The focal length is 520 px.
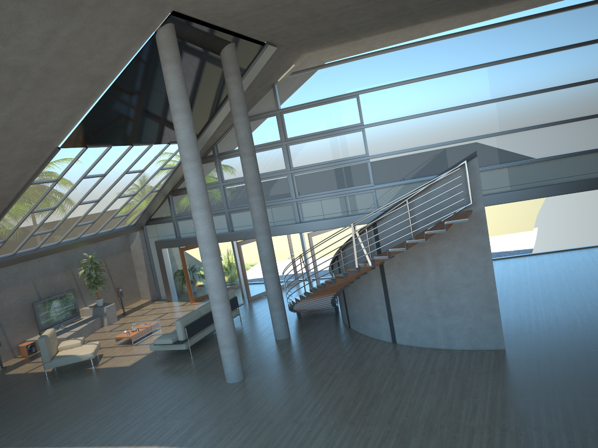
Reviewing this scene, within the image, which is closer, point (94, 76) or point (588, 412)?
point (588, 412)

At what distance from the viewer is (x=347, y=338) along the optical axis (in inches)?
454

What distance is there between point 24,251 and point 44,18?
8699 millimetres

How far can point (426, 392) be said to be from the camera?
8.32 m

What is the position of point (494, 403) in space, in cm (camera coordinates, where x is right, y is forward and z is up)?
(286, 759, -264)

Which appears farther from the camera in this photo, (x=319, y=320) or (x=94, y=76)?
(x=319, y=320)

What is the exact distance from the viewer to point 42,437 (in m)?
9.28

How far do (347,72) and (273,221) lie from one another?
5.06m

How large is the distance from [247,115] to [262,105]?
13.5ft

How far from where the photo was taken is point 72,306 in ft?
54.6

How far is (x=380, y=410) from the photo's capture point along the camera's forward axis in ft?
26.3

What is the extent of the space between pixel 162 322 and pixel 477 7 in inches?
497

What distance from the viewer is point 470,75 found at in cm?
1398

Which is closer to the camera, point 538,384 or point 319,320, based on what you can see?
point 538,384

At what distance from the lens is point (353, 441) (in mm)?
7284

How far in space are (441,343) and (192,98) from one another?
814 centimetres

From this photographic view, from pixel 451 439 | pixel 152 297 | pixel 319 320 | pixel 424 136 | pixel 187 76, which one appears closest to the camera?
pixel 451 439

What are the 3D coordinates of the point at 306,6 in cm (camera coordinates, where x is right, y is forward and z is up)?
(16, 1057, 445)

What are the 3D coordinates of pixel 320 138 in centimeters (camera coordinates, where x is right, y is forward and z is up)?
(63, 1532, 253)

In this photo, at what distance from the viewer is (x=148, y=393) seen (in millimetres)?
10456

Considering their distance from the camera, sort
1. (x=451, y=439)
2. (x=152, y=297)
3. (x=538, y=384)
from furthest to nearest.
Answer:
(x=152, y=297), (x=538, y=384), (x=451, y=439)

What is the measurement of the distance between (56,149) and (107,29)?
3.34 m

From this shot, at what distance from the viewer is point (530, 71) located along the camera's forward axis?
1366 cm
